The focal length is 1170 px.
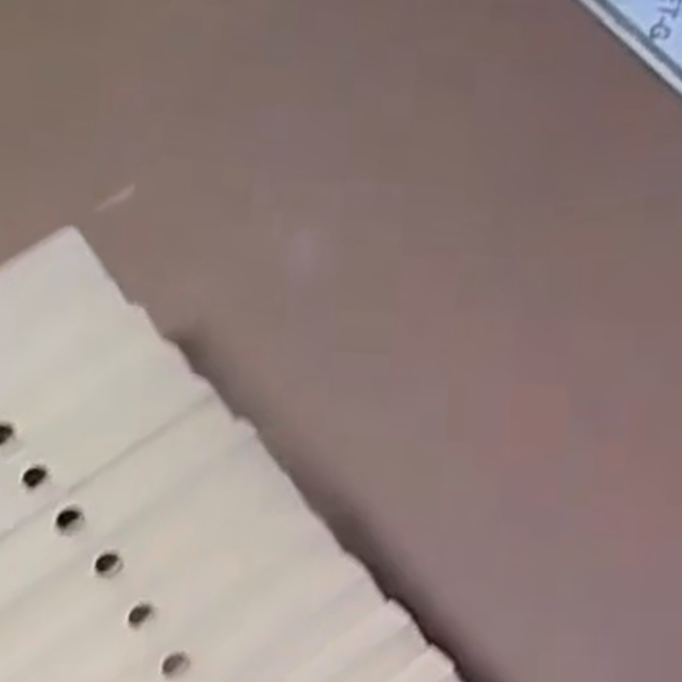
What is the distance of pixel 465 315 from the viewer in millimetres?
573

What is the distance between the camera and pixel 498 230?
59.2 cm

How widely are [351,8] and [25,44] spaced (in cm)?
17.0

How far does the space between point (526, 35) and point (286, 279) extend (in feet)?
0.635

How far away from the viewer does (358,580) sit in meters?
0.356

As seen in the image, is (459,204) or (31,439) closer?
(31,439)

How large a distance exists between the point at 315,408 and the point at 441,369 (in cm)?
6.5

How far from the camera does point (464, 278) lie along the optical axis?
58.1 centimetres

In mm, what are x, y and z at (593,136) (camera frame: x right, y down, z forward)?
(130, -103, 609)

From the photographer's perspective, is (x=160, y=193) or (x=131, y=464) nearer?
(x=131, y=464)

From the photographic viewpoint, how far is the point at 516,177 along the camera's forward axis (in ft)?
1.983

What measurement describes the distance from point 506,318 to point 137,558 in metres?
0.263

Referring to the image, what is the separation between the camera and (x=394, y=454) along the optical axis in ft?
1.714

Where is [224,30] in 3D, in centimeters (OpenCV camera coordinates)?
(-5.9, -16.1, 65.2)

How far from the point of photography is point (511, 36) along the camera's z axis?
0.641m

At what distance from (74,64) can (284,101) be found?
0.108 meters

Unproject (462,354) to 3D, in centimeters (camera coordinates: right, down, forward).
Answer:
(5.8, 0.7, 56.2)

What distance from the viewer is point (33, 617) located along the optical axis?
0.365 meters

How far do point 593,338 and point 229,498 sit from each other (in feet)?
0.852

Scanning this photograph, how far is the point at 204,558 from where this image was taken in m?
0.368
